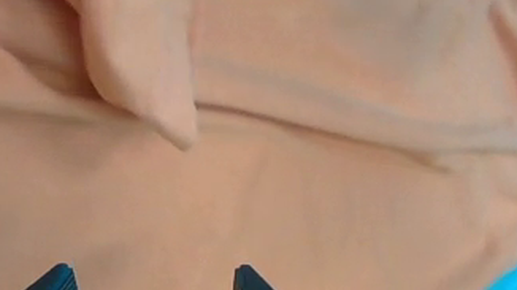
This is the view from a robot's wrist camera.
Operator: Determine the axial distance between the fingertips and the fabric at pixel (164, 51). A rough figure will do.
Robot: 3 in
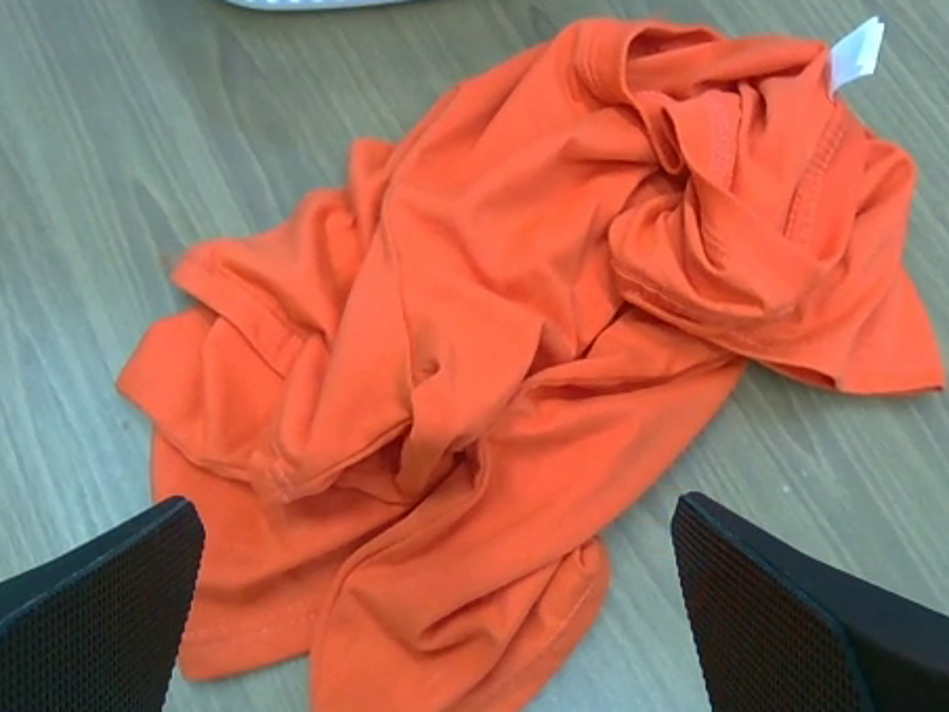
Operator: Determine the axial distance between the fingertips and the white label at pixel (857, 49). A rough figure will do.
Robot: 9 in
